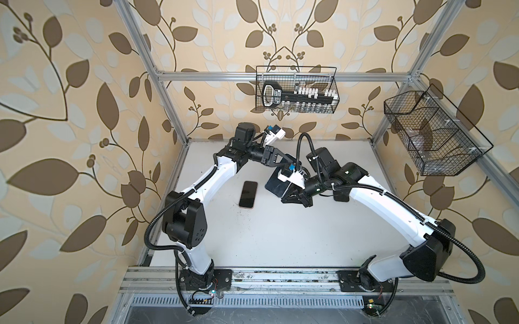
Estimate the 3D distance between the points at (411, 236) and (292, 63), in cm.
78.9
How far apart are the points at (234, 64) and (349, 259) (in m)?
0.973
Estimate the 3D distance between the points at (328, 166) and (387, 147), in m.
0.784
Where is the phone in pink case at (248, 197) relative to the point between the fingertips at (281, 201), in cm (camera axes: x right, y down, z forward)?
-14.5, 4.0, 27.5
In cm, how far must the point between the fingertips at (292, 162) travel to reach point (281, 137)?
9.8
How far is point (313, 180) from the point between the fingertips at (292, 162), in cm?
10.6
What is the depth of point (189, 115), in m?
1.124
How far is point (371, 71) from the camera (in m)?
0.912
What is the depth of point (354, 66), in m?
0.906
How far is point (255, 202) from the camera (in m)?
0.978
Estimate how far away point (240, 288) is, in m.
0.736
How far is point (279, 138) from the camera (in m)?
0.704
